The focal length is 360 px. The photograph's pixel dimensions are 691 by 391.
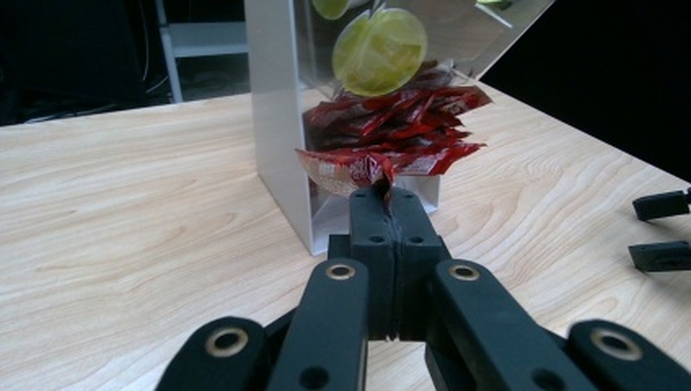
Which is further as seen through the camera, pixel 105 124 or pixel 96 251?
pixel 105 124

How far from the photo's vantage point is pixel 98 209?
0.993 feet

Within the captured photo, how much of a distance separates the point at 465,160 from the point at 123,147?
386 millimetres

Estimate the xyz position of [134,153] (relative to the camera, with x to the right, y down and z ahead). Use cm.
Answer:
(-22.2, -4.4, 37.0)

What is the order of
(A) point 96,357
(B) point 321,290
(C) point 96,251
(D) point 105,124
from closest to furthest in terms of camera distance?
(B) point 321,290, (A) point 96,357, (C) point 96,251, (D) point 105,124

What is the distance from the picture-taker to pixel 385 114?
22.6 centimetres

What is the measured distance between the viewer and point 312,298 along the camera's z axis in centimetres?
6.5

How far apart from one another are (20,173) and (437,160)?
0.376 meters

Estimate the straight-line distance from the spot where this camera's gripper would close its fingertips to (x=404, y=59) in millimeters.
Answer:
126

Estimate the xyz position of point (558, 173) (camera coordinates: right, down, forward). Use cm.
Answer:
(25.7, -2.7, 42.6)

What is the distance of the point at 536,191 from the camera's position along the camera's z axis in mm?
391

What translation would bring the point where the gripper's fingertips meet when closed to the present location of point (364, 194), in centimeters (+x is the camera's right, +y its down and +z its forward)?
(-0.4, -0.8, 0.2)

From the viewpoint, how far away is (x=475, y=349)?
0.182 ft

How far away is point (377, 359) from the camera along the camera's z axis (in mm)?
225

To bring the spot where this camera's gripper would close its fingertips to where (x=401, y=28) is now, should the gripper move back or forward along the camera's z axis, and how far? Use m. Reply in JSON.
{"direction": "forward", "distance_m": 0.072}

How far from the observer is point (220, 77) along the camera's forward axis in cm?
210.1

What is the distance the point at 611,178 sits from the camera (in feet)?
1.410

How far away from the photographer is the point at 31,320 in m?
0.222

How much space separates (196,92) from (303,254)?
1.912 metres

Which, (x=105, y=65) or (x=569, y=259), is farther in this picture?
(x=105, y=65)

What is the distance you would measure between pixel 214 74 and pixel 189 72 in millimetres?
139

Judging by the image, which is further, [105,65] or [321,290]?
[105,65]

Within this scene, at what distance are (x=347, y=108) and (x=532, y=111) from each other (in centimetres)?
45.6

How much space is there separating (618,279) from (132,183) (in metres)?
0.444

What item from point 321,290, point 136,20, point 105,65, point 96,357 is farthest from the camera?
point 136,20

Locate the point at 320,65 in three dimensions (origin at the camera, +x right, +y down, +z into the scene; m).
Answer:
(-0.015, -0.077, 0.211)

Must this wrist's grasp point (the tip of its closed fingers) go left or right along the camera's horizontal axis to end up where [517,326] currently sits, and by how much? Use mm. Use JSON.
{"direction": "right", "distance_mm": 18}
